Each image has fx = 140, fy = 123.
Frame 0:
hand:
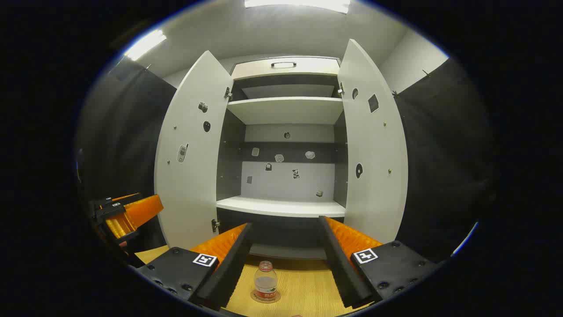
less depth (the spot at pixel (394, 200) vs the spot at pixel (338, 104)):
The spot at pixel (394, 200)
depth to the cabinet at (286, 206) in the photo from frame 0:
56 cm
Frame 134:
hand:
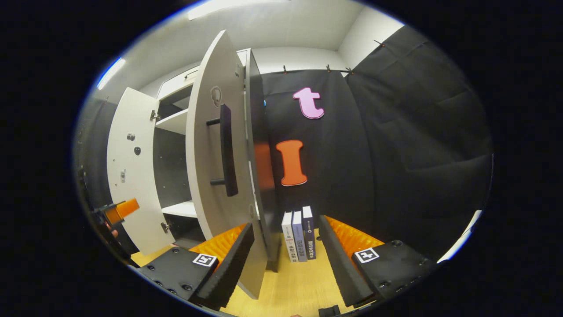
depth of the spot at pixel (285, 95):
88 cm
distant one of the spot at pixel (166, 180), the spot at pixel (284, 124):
The spot at pixel (284, 124)
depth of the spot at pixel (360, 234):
9 cm
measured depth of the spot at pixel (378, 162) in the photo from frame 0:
26 cm
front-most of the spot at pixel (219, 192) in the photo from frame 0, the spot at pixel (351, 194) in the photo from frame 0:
The spot at pixel (351, 194) in the photo from frame 0
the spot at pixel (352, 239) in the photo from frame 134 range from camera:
9 cm
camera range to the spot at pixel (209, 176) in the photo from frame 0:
46 cm
